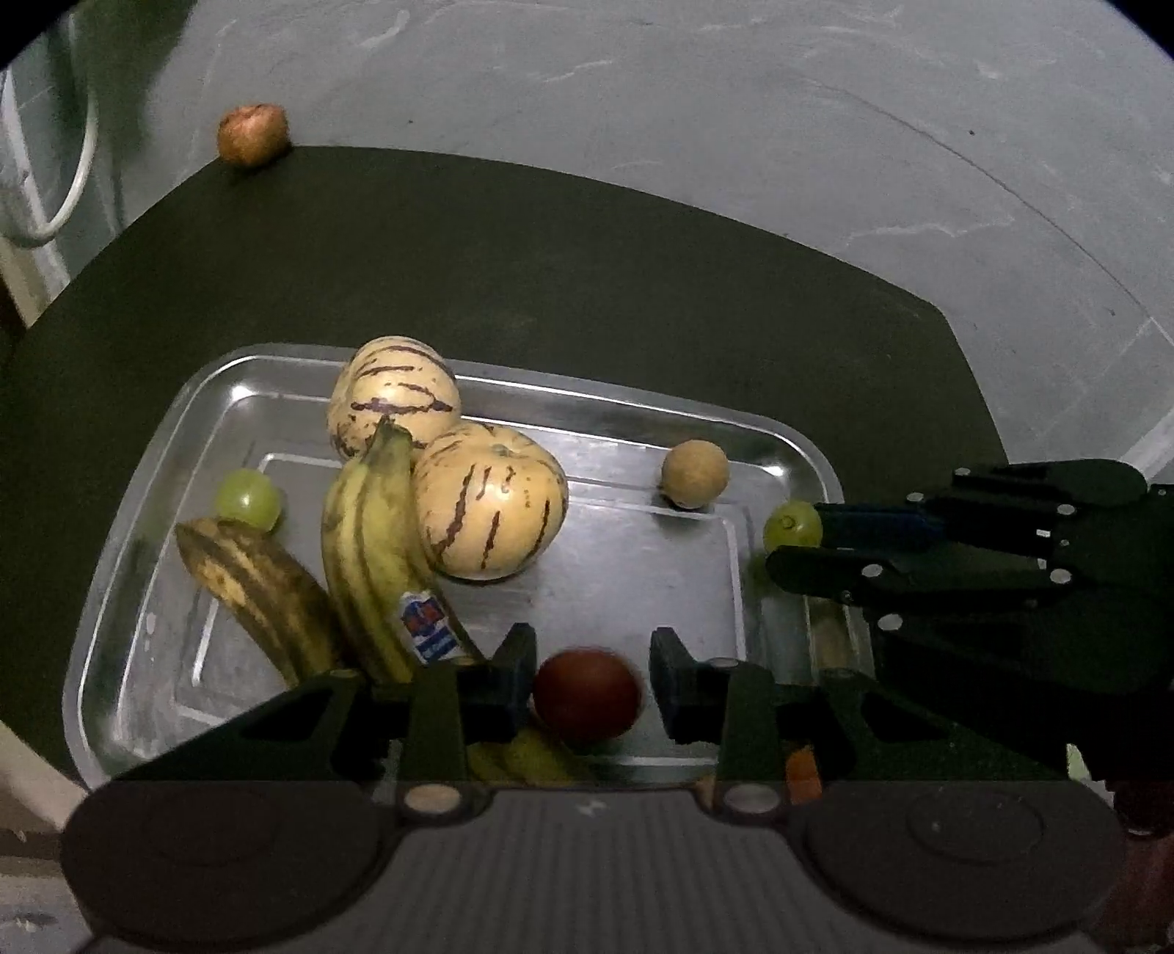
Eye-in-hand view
[request] Which is farther from the spot the photo was taken from, the steel tray at x=630, y=411 or the green grape at x=246, y=499? Tell me briefly.
[reply] the steel tray
[request] Is it the dark red fruit at x=587, y=692 or the small tan fruit at x=696, y=473 that's farther from the camera? Tell me briefly.
[reply] The more distant is the small tan fruit.
[request] will need to grip the small tan fruit at x=696, y=473, how wide is it
Tell me briefly.
[reply] About 2.7 cm.
[request] Give me the depth of the brownish round fruit at x=250, y=133. Tell me briefly.
[reply] 28.7 cm, roughly.
